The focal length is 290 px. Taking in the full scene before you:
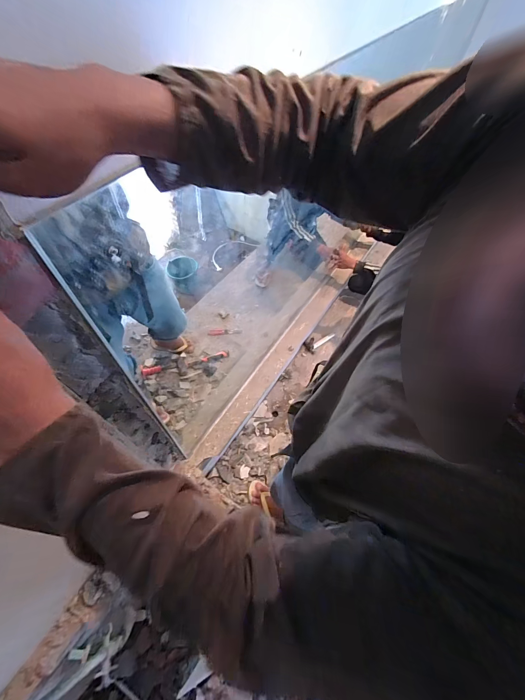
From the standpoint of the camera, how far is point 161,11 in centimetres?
75.2

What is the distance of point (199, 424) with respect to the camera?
1.118 meters

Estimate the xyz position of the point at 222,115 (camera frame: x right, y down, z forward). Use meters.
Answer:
(-0.031, -0.182, 0.227)

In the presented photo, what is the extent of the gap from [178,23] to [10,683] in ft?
5.877

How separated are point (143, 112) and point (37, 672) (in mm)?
1254

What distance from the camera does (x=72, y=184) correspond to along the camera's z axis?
19.0cm

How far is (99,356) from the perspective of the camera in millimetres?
439

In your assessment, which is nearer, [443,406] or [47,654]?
[443,406]

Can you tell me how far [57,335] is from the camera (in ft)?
1.205

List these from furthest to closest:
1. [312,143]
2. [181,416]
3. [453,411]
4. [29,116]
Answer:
[181,416]
[312,143]
[453,411]
[29,116]

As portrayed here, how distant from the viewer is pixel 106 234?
33.5cm

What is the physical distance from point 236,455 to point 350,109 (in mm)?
1287

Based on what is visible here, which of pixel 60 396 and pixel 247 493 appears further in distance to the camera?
pixel 247 493

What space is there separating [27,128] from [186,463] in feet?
3.439

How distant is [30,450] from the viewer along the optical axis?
17.5 cm

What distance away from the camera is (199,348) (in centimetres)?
164.8

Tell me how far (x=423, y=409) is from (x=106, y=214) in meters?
0.362

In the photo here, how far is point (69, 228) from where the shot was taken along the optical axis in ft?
0.975

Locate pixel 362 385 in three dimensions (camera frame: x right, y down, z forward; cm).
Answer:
(9.0, 3.2, 26.4)

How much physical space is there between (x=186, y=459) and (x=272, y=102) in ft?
3.436

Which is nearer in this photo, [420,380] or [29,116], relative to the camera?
[29,116]

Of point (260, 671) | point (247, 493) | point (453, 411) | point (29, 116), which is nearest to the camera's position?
point (29, 116)

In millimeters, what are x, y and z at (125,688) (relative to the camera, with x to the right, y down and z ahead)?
(-684, 1693, 1464)
